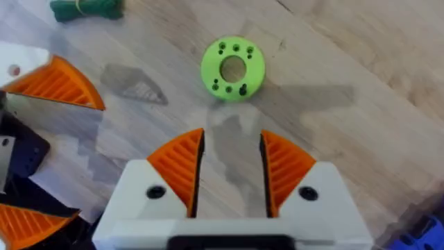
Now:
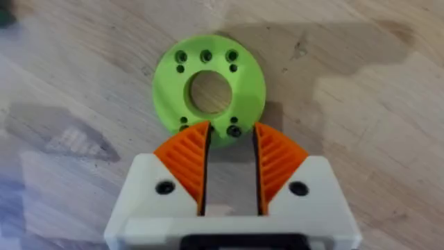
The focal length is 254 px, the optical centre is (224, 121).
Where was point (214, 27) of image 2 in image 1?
[236, 32]
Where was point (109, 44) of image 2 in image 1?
[174, 34]
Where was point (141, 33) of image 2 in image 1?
[193, 29]
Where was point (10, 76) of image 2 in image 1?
[111, 47]
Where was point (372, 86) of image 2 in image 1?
[322, 71]
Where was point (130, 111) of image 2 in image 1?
[180, 74]
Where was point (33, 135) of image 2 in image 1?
[116, 85]
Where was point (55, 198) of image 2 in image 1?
[121, 128]
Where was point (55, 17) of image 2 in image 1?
[146, 16]
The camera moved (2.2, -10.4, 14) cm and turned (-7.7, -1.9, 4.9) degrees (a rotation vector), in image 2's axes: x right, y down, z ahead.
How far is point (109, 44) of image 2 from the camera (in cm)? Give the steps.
Match in image 1: (174, 34)
Lens distortion: small
Without the rotation = (174, 34) rotated by (7.7, 1.9, -4.9) degrees = (171, -1)
Disparity in x = 171 - 109 = 62 px
Pixels from centre = 171 - 224 = -53 px
Depth = (focal length * move right - pixels from centre * move ahead) / disparity = (254 * 2.2 - (-53) * 14) / 62 = (558.8 - (-742)) / 62 = 1300.8 / 62 = 21.0 cm
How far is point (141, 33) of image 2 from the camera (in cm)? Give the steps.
Match in image 1: (193, 29)
Lens distortion: small
Without the rotation = (193, 29) rotated by (7.7, 1.9, -4.9) degrees = (190, -8)
Disparity in x = 190 - 141 = 49 px
Pixels from centre = 190 - 224 = -34 px
Depth = (focal length * move right - pixels from centre * move ahead) / disparity = (254 * 2.2 - (-34) * 14) / 49 = (558.8 - (-476)) / 49 = 1034.8 / 49 = 21.1 cm
